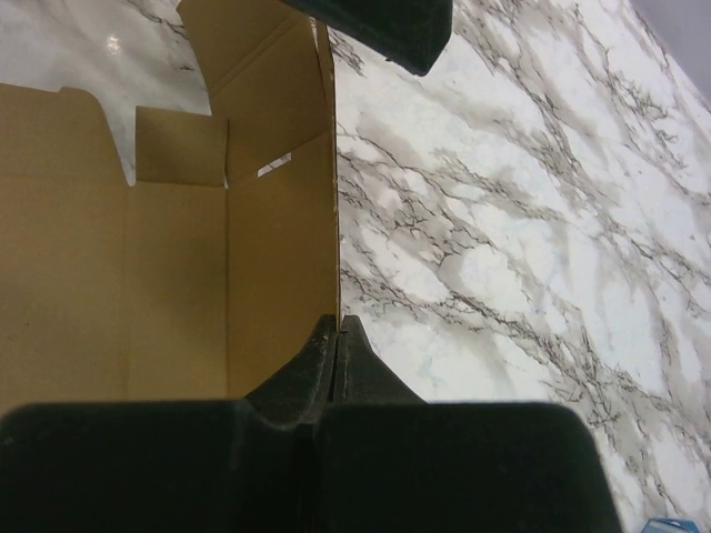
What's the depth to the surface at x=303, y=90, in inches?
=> Roughly 7.2 in
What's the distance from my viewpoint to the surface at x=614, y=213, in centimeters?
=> Roughly 38.4 cm
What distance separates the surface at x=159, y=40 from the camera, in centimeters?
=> Roughly 24.6 cm
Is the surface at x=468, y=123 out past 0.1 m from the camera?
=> Yep
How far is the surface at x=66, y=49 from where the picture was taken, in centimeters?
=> Roughly 22.5 cm
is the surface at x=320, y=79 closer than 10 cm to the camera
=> Nope
